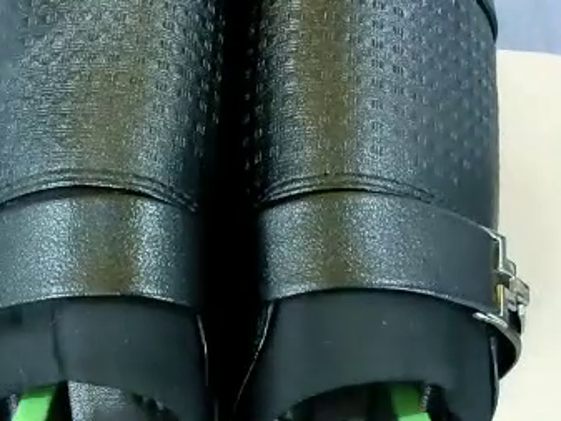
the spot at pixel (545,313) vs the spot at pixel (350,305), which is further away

spot at pixel (545,313)

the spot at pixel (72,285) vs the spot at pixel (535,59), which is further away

spot at pixel (535,59)

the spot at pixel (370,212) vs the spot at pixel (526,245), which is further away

spot at pixel (526,245)

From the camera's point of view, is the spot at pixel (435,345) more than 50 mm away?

yes

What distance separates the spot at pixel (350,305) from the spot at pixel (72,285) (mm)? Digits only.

44

